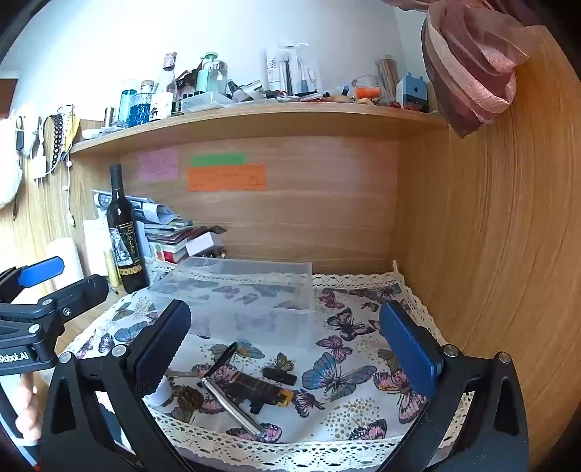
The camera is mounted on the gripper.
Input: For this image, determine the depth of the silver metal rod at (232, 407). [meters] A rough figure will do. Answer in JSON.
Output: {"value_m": 0.19}
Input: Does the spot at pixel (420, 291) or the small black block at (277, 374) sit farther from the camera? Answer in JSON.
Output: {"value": "spot at pixel (420, 291)"}
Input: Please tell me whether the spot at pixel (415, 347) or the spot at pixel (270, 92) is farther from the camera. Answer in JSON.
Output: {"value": "spot at pixel (270, 92)"}
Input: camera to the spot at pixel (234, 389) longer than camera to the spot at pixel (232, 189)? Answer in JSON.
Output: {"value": false}
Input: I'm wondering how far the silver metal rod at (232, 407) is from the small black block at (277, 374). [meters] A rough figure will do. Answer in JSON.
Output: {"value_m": 0.08}
